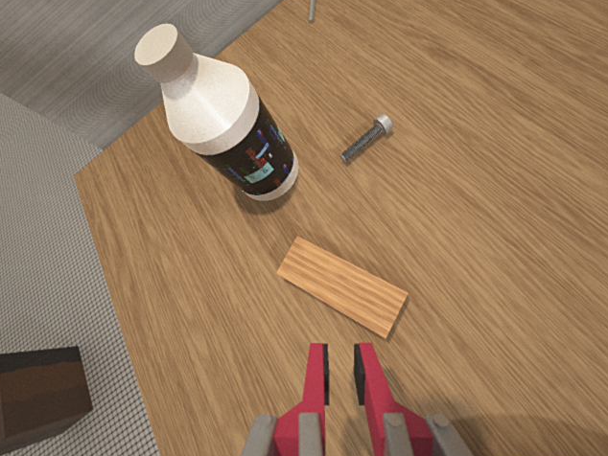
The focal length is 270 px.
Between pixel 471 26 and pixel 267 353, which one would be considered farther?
pixel 471 26

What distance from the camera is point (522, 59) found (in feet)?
0.807

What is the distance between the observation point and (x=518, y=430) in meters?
0.172

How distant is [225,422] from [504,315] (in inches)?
9.61

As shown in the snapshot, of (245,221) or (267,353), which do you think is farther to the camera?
(245,221)

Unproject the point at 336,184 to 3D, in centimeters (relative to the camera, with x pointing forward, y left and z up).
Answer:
(26.9, -3.3, 4.3)

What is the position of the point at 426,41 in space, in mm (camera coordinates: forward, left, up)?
(285, -131, 198)

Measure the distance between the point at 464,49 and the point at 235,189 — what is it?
0.909 feet

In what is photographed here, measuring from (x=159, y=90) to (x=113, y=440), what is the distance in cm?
149.5

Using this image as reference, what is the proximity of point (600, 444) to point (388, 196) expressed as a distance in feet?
0.705

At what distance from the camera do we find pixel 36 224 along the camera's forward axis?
1833 mm

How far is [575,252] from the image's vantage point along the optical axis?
191 millimetres

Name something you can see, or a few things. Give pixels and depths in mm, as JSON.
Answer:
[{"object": "bolt", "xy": [379, 128], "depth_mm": 257}, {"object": "block", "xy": [343, 285], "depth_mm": 216}, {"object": "bottle", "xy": [219, 115], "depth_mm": 184}]

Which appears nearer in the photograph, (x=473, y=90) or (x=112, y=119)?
(x=473, y=90)

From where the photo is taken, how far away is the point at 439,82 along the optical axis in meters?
0.266

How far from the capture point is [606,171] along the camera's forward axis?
19.9 centimetres

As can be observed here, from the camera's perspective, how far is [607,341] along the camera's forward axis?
6.73 inches

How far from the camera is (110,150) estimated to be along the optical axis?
1.296 feet
